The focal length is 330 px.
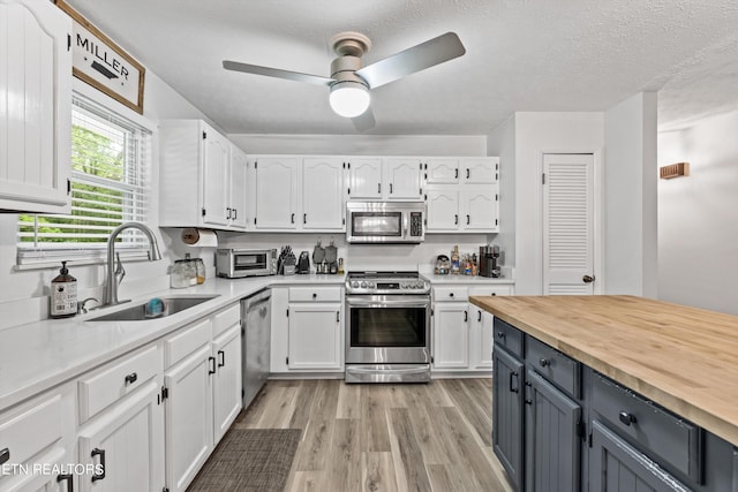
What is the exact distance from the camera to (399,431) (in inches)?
90.5

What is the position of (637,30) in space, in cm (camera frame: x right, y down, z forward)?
(156, -125, 194)

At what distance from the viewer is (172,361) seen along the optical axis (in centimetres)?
151

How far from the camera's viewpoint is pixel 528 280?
3.23 metres

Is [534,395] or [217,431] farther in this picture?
[217,431]

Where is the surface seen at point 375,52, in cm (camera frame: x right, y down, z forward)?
(4, -124, 214)

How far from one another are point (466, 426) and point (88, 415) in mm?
2182

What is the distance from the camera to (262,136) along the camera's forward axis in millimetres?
3820

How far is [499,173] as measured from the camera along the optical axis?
3533 mm

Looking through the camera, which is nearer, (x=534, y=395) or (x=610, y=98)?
(x=534, y=395)

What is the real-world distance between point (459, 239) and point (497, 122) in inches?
50.6

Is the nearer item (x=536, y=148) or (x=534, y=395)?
(x=534, y=395)

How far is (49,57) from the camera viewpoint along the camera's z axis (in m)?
1.20

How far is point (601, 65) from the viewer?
7.67 ft

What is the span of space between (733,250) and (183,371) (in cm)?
510

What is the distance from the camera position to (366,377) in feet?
9.96

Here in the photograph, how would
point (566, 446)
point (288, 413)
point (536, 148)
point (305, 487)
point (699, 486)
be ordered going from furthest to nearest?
point (536, 148) > point (288, 413) > point (305, 487) > point (566, 446) > point (699, 486)

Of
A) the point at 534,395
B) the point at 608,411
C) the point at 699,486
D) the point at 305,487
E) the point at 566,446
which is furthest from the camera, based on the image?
the point at 305,487

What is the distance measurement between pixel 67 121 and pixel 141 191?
1185 millimetres

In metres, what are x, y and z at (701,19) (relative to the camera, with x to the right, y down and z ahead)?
(1.84, -1.26, 1.85)

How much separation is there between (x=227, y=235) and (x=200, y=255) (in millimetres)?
687

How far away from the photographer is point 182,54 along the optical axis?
2188 mm

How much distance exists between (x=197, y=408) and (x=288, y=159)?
2456 millimetres
